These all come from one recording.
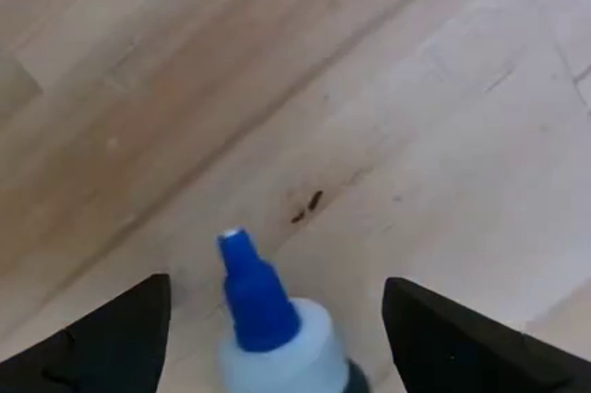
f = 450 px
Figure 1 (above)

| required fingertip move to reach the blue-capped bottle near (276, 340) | Left 0.2cm; down 0.4cm; back 1.3cm. |
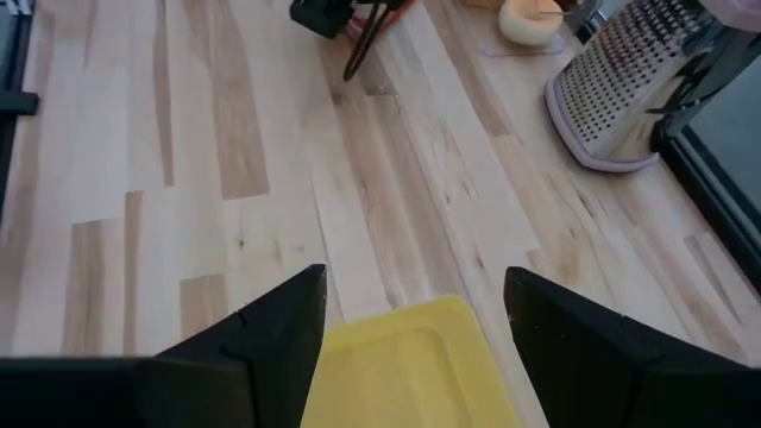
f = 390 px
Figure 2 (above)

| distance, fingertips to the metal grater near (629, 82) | 40.1cm. |
